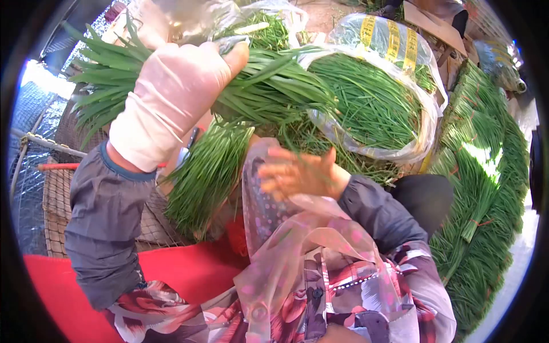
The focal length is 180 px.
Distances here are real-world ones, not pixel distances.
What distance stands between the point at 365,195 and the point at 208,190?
49.6 centimetres

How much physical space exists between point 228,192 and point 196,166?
0.150 m

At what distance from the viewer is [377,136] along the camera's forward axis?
1.802ft

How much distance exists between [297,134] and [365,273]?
637 mm

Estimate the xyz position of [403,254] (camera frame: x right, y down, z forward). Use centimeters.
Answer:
(20.5, 13.5, 20.5)

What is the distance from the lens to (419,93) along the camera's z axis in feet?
1.517

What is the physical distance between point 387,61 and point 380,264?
2.500ft

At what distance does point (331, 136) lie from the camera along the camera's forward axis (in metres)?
0.585

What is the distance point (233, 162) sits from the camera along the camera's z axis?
573 millimetres

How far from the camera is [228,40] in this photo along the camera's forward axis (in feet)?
1.988

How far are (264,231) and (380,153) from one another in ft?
1.496

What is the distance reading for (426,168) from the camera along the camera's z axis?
25.00 inches

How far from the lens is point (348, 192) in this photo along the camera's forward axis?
298 millimetres

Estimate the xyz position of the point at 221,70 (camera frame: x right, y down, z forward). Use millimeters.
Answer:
(-45, -84, 124)

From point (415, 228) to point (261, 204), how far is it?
0.359 metres

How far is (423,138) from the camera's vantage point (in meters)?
0.471

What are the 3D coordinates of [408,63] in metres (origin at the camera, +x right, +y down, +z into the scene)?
(0.600, -0.488, 0.514)

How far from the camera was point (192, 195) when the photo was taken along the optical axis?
58.0 cm
